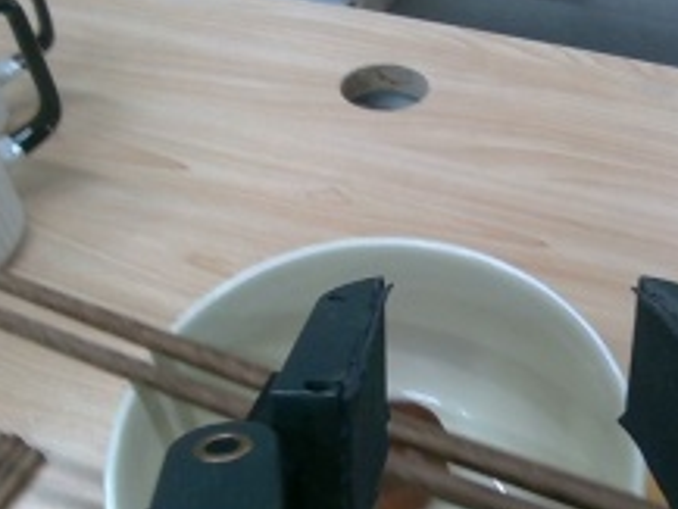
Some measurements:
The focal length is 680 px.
Prompt: The cream bowl at (479, 263) closer than 100 millimetres to the lens? (yes/no)
Response: No.

Prompt: Does the surface at (410, 276) lie beyond 90 millimetres of the camera? (yes/no)
Response: Yes.

Prompt: I'd like to know which is nearer the camera: the surface at (51, 279) or the surface at (576, 345).
Response: The surface at (576, 345).

Prompt: Is the surface at (335, 88) nearer than 160 millimetres to the camera or not? (yes/no)
Response: No.

Prompt: Tell me how far into the scene the surface at (42, 432) sits, measured from the camera. No need to be exact.
Response: 244 millimetres.

Prompt: Is the surface at (151, 20) less than 920 millimetres out from the lens? (yes/no)
Response: Yes.

Prompt: Estimate the distance that separates the cream bowl at (479, 263) and the surface at (51, 279). No need to be exact.
Response: 188 millimetres.

Prompt: At what distance from the camera does the surface at (570, 154) appear? No need to be exact.
Response: 333 millimetres.

